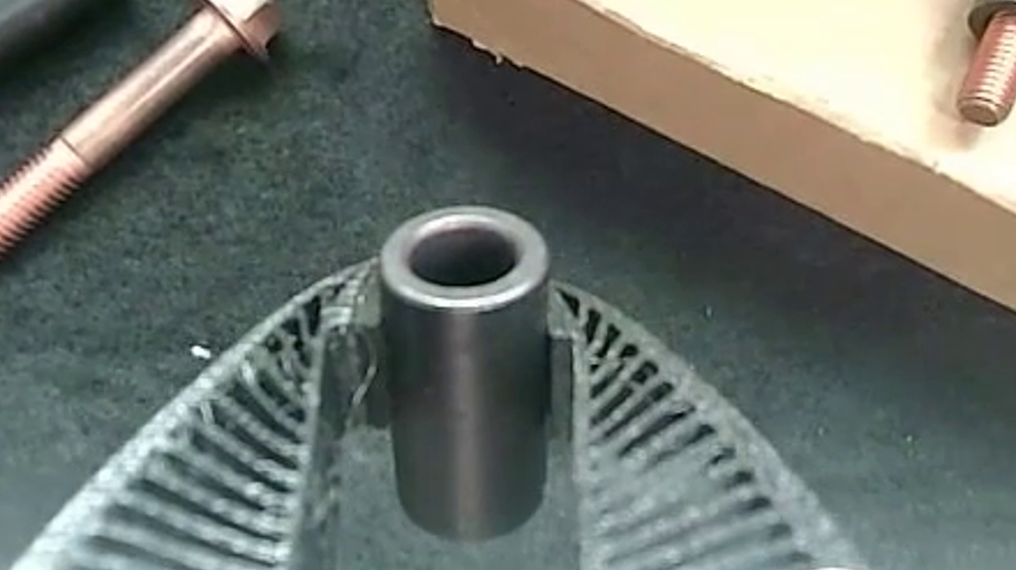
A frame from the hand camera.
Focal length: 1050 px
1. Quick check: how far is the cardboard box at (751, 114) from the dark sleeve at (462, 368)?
Roughly 7.9 centimeters.
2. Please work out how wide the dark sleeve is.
Roughly 1.9 centimeters.
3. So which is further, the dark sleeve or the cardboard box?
The cardboard box.
